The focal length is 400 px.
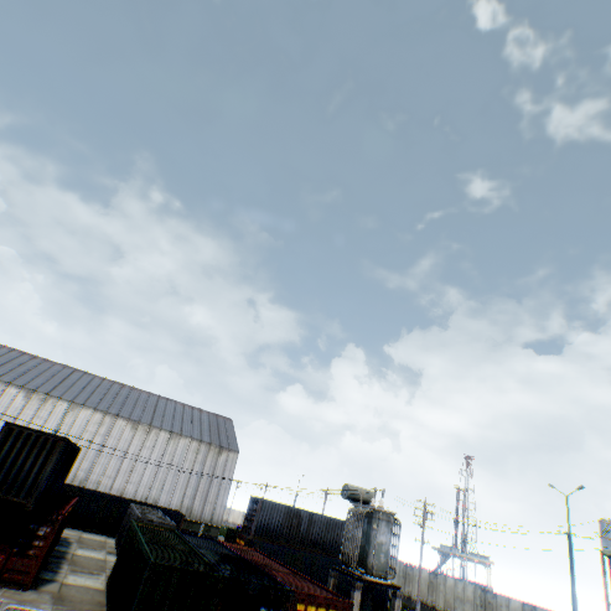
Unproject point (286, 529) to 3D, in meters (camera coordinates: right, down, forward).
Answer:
(-1.50, 18.75, 33.57)

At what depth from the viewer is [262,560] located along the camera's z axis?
21.2 meters

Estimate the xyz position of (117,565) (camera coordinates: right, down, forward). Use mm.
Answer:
(-9850, 13662, 21403)

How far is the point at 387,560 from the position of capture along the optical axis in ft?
58.7

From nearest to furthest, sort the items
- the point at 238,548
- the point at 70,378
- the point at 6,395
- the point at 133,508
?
the point at 238,548 < the point at 133,508 < the point at 6,395 < the point at 70,378

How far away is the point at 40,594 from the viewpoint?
57.9ft

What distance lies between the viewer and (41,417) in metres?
49.7

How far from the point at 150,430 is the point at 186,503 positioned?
10578mm

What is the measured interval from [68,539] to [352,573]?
23.4 m

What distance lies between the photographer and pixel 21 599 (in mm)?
16560

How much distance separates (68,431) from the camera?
50.1 m

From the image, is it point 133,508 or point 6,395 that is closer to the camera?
point 133,508

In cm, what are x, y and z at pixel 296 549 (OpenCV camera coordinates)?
(-67, 2019, 3323)

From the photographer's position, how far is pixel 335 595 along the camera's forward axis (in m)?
16.3

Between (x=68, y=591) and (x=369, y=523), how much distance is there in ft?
46.8

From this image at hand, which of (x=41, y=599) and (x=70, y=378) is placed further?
(x=70, y=378)

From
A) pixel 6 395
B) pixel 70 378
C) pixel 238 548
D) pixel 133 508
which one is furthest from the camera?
pixel 70 378

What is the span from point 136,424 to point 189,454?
803cm

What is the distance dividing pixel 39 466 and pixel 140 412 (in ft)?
139

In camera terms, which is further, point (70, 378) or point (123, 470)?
point (70, 378)

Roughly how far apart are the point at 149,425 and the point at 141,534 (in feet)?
125

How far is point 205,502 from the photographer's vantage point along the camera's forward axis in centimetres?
5295

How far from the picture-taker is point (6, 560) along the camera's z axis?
17.7m
